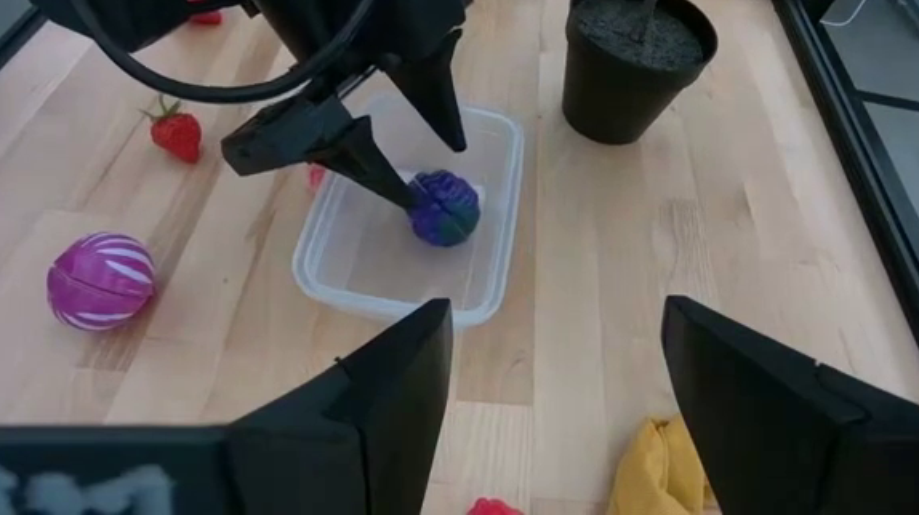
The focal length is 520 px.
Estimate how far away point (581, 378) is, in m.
0.334
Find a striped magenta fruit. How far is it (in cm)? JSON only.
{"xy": [100, 282], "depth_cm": 27.3}
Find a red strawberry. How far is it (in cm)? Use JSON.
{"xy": [175, 125], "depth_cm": 35.7}
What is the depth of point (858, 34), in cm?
248.3
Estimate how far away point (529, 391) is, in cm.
32.3
